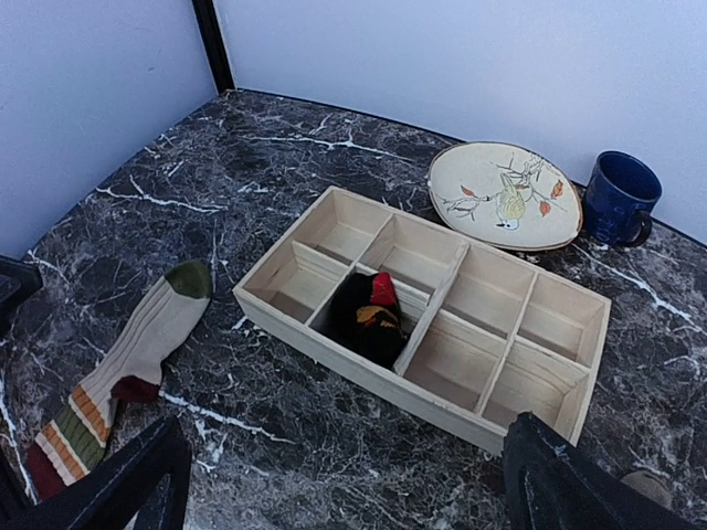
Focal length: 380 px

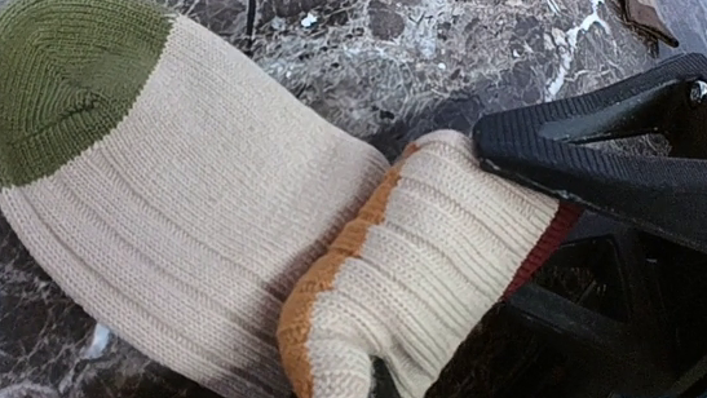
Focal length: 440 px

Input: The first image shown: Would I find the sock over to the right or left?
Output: left
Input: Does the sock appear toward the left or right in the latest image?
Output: left
